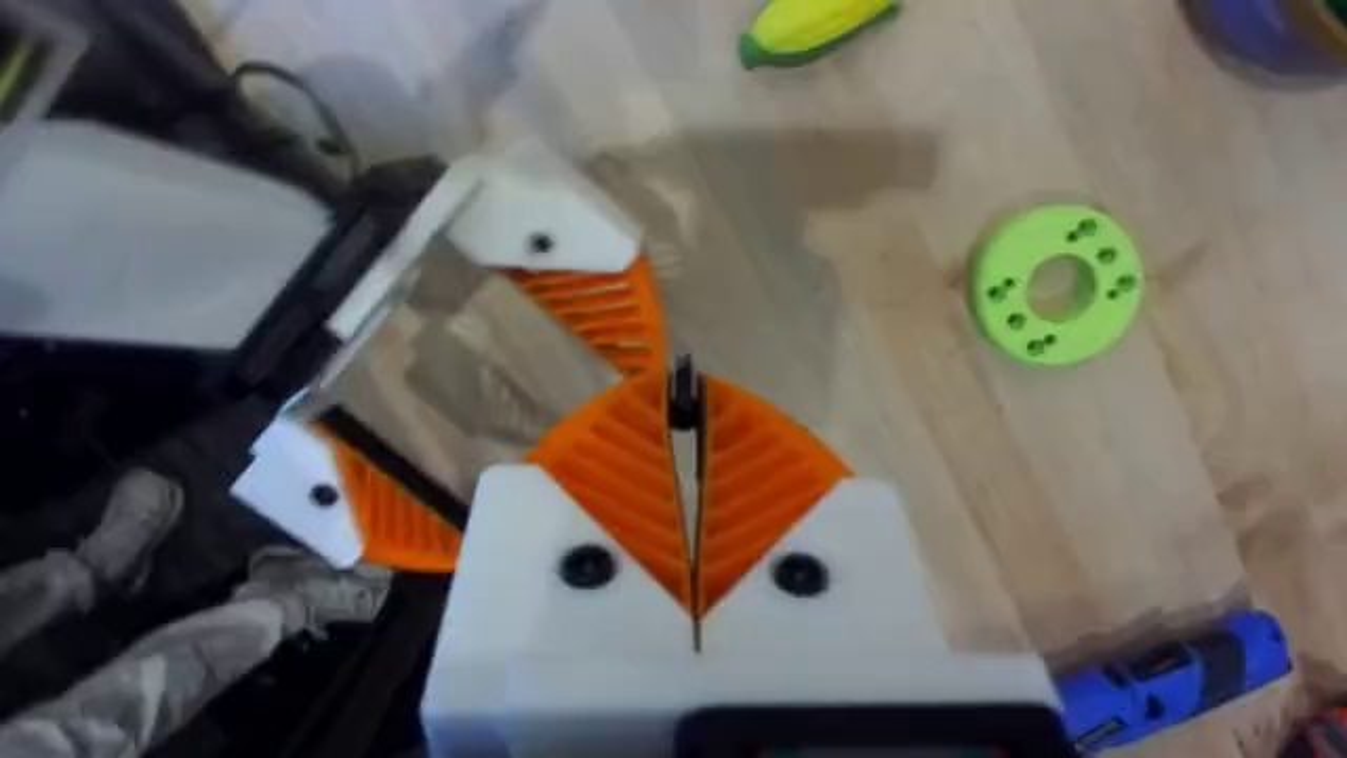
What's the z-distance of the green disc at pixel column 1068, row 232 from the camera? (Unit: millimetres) ~407 millimetres
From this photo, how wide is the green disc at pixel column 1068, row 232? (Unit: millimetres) ~91 millimetres
